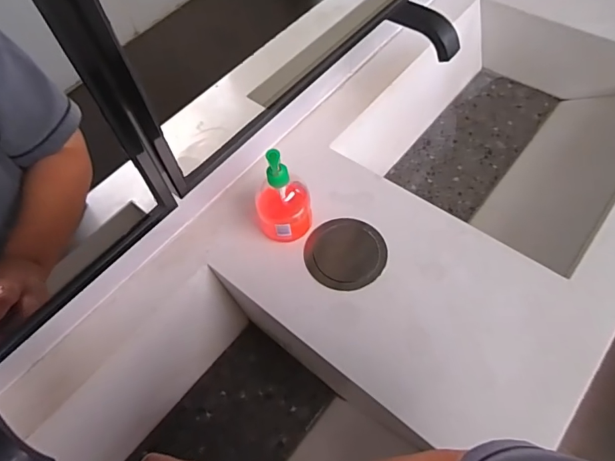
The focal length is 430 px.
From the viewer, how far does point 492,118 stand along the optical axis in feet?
3.365

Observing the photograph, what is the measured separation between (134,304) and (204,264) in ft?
0.396

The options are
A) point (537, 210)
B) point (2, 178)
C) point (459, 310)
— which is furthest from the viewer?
point (537, 210)

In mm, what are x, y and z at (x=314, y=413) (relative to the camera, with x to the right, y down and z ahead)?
(10, 298, 708)

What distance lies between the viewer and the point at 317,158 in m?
0.778

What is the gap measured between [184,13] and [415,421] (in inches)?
93.07

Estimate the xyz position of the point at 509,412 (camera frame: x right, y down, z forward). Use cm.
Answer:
(25.1, 22.7, 55.0)

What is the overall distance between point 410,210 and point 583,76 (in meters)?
0.608

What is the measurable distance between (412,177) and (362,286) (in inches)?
15.04

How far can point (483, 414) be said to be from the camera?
551mm

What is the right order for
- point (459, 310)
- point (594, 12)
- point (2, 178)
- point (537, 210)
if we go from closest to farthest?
point (2, 178), point (459, 310), point (537, 210), point (594, 12)

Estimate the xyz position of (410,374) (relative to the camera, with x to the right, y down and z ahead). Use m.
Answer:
(0.136, 0.191, 0.582)

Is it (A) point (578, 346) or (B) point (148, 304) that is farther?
(B) point (148, 304)

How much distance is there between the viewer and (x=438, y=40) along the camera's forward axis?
71.9 cm

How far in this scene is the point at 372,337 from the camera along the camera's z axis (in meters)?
0.604

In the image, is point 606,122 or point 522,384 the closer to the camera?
point 522,384

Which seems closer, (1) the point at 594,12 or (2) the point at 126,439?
(2) the point at 126,439

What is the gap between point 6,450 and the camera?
426mm

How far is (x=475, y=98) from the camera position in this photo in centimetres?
105.1

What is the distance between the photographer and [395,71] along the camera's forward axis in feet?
2.849

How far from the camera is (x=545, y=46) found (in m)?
0.994

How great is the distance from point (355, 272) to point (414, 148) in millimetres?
442

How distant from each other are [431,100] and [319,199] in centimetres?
44.1
